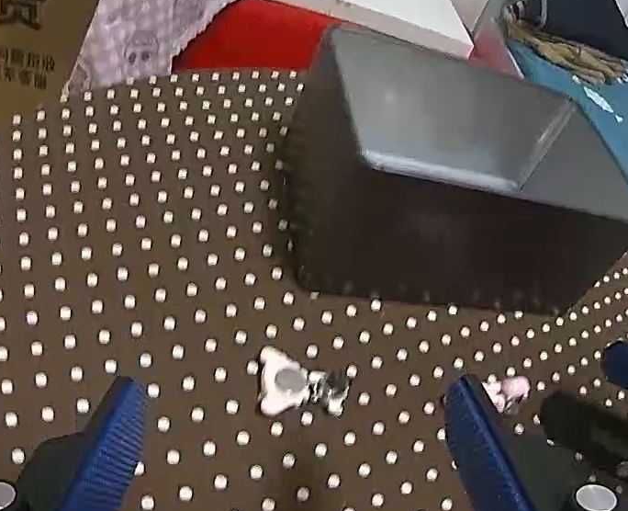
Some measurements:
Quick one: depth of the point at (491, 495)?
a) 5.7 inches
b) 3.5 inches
b
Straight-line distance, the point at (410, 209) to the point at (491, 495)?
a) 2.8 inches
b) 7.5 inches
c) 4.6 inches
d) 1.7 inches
c
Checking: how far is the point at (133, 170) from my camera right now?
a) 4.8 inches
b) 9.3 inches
b
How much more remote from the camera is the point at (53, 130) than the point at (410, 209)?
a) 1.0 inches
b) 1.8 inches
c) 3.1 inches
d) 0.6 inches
b
